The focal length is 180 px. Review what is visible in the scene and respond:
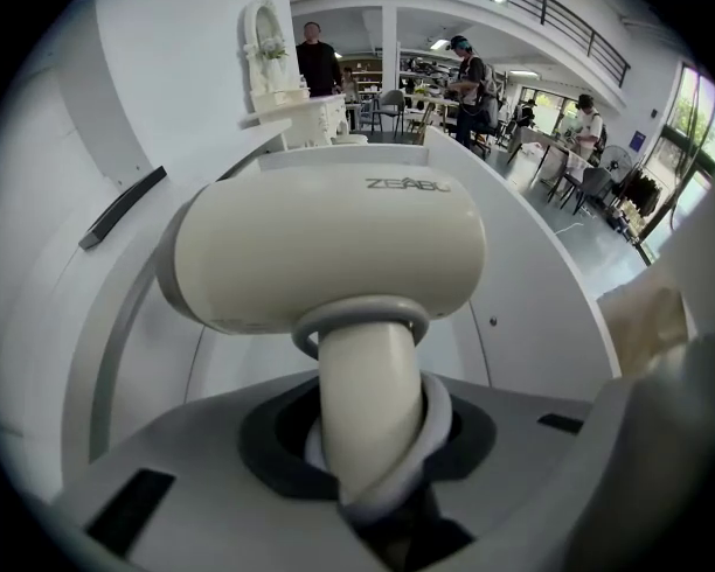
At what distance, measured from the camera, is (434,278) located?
6.7 centimetres

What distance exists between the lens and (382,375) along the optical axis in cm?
6.6

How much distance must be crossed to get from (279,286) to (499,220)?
0.551 ft

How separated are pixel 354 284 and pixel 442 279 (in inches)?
1.41

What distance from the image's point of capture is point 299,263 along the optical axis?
0.062m

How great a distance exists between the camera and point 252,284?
6.4 centimetres

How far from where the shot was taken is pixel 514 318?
0.105 m

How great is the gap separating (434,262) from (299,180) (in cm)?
6.1

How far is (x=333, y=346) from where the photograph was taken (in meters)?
0.072

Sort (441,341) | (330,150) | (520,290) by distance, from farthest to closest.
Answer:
(330,150)
(441,341)
(520,290)

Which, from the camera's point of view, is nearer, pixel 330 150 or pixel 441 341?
pixel 441 341

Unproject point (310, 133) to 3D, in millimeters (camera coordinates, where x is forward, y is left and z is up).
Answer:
(773, 266, 838)

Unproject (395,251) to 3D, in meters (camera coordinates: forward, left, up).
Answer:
(0.062, -0.014, 0.012)

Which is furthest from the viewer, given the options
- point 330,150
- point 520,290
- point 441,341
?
point 330,150

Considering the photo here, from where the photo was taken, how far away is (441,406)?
6.2 centimetres

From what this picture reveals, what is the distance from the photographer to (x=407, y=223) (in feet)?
0.198

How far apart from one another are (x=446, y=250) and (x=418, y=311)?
2.8 centimetres

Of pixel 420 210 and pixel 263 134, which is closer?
pixel 420 210

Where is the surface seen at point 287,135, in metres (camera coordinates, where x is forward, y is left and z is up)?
(0.769, 0.393, 0.835)

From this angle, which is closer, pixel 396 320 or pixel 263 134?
pixel 396 320

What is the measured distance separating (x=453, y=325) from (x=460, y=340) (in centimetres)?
1.5

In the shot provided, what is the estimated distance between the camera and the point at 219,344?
15.2cm
